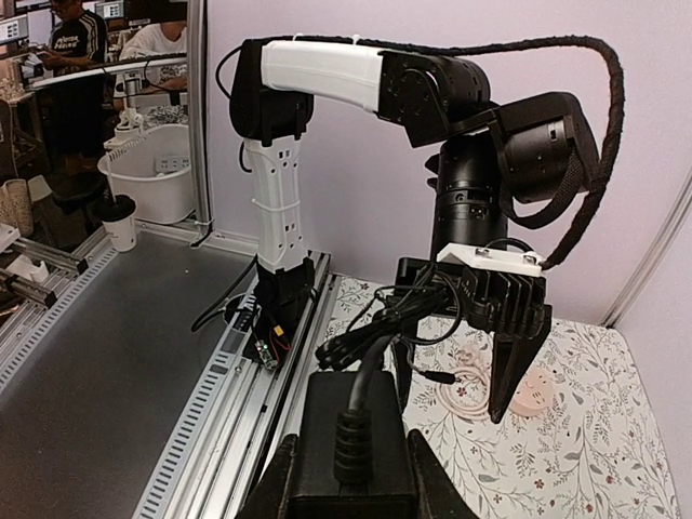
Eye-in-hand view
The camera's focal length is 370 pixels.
How far away does the surface at (109,157) sit from the point where this was shot? Answer in a sentence. The surface at (109,157) sits about 78.8 cm away.
Which one is closer up, the surface at (258,487) or the surface at (214,363)? Answer in a sentence. I'd say the surface at (258,487).
please estimate depth for the surface at (548,401)
Tell me briefly. Maybe 53.2 cm.
Where along the depth axis is the surface at (572,468), counting from the camera? Tell me briefly. 45.6 cm from the camera.
The surface at (548,401) is how far from the surface at (298,63)? Answer in a sentence. It's about 62.0 cm.
How far into the scene is the surface at (298,63), counting from the camera? Answer in a sentence. The surface at (298,63) sits about 32.6 cm away.
The surface at (596,314) is how far from the camera? Answer in a sentence. The depth is 77.9 cm.
